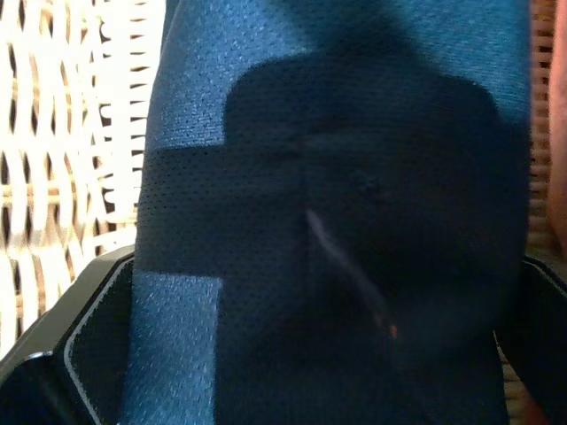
distance camera to the point at x=219, y=178:
7 centimeters.
the point at x=288, y=327 distance from viewpoint:
7 centimeters.
navy cloth visible:
Yes.
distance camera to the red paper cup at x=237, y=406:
Red paper cup not visible.
